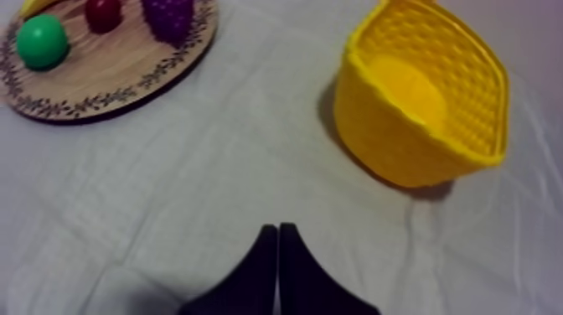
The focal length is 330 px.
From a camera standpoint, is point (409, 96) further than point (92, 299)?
Yes

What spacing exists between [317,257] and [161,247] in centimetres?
13.5

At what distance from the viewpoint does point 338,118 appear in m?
0.319

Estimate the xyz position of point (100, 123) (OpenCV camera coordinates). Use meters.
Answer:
(-0.187, -0.035, 0.279)

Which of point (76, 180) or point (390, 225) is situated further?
point (390, 225)

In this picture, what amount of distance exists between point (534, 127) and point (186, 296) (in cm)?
59.9

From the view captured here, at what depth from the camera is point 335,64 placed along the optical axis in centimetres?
39.1

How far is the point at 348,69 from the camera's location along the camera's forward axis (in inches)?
10.29

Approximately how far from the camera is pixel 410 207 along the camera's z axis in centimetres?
32.6

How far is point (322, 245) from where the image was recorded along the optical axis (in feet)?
0.935

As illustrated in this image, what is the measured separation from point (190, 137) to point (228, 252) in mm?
113

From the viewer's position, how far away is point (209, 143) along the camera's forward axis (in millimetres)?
301

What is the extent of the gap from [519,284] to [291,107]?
363 mm

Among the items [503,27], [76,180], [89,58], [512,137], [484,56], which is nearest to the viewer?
[76,180]

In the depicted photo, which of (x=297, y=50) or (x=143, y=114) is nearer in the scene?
(x=143, y=114)

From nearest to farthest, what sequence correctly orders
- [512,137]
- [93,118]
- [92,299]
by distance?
[92,299] < [93,118] < [512,137]

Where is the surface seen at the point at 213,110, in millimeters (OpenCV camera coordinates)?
(-78, -49, 318)

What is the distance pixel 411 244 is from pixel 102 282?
0.953 feet

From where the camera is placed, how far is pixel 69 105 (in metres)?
0.269

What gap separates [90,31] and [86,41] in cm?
1.8

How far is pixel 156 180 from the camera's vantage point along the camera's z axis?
0.892 ft

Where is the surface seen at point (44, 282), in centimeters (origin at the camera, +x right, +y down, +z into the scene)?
(-20.9, 10.5, 20.3)

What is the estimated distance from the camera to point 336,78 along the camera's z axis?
0.380m
